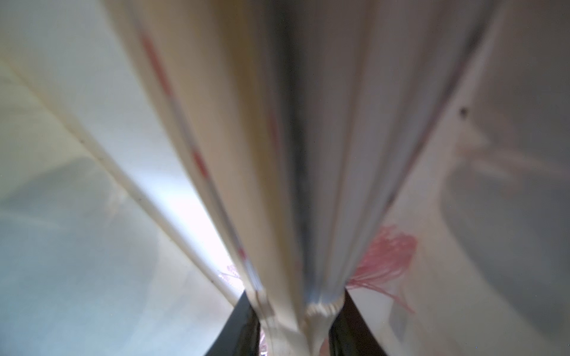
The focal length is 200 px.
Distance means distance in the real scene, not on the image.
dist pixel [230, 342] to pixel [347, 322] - 3.8 cm
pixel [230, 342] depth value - 6.3 cm
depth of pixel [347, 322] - 6.4 cm
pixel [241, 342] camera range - 6.8 cm
